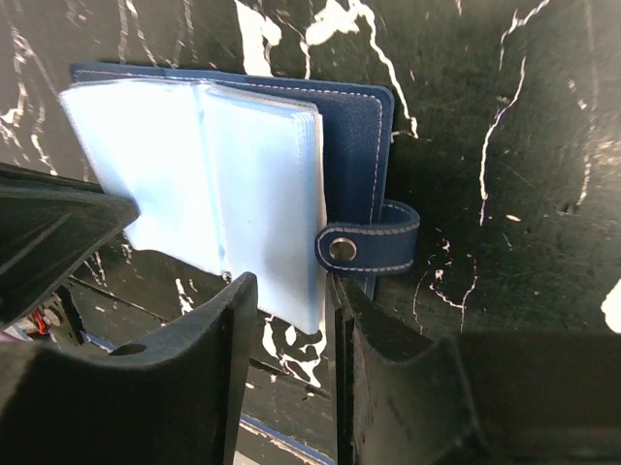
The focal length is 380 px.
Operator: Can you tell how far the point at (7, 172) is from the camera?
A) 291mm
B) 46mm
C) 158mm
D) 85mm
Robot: C
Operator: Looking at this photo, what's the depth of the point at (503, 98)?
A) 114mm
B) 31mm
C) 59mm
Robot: A
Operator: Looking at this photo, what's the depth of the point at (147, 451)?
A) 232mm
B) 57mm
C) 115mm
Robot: B
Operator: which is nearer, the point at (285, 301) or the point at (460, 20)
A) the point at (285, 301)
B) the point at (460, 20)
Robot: B
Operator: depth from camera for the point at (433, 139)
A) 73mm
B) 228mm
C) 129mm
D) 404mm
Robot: C
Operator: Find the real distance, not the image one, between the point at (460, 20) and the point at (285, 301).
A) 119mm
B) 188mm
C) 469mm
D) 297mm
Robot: A
